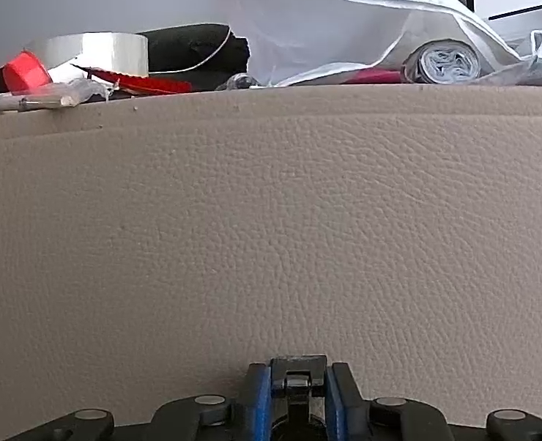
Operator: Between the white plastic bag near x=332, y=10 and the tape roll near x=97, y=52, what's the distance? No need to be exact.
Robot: 189 mm
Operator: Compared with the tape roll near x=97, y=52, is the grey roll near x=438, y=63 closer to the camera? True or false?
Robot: true
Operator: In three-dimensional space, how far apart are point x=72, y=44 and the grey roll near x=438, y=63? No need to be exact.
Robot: 229 mm
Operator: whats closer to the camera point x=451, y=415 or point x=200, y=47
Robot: point x=451, y=415
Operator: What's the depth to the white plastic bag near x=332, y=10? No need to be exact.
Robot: 186 mm
